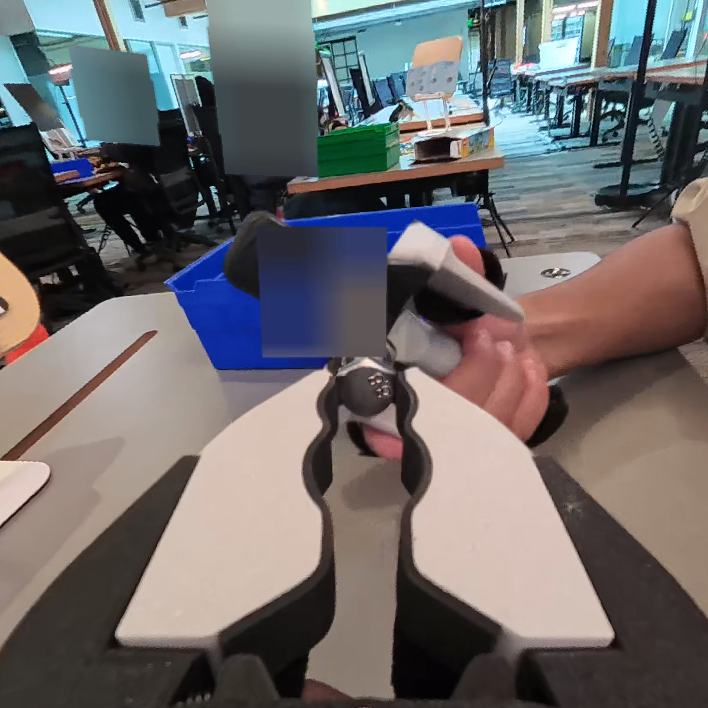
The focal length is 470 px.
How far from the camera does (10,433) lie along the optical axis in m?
0.47

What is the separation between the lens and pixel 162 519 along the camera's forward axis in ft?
0.26

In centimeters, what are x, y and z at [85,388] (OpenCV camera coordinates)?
(-29.4, 4.2, 53.1)

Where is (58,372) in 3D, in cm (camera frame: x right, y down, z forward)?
(-35.2, 2.8, 58.1)

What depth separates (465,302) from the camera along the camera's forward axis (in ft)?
0.64

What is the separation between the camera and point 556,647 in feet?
0.18

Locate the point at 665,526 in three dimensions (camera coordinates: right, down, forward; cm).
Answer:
(17.7, 9.9, 25.2)

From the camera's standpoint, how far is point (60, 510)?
1.149ft

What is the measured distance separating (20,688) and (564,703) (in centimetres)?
6.5

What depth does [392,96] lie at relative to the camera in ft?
16.19

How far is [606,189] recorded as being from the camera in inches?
141.11

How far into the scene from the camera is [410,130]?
2800 millimetres

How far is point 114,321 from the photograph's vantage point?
27.98 inches
